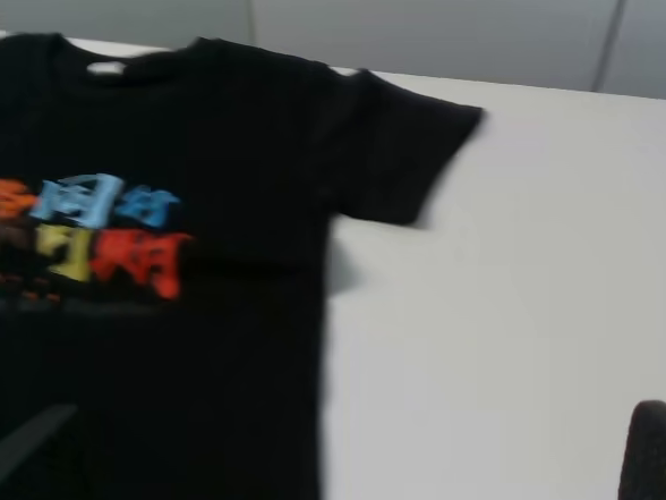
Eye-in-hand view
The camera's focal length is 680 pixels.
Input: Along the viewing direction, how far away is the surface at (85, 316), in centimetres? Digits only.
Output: 43
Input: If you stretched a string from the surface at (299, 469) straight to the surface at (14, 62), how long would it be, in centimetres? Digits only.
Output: 46
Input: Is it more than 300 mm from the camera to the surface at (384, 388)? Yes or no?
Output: yes
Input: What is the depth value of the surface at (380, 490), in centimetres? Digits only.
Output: 37
